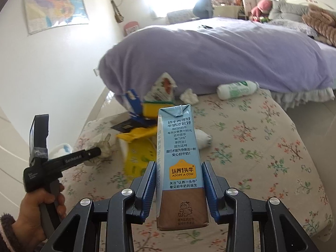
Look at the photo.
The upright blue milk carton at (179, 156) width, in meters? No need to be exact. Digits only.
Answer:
0.03
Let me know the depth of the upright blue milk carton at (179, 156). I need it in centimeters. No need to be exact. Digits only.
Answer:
11
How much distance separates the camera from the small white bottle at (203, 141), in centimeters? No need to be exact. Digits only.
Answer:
25
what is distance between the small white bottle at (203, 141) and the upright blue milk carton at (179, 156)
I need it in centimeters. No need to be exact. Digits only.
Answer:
15
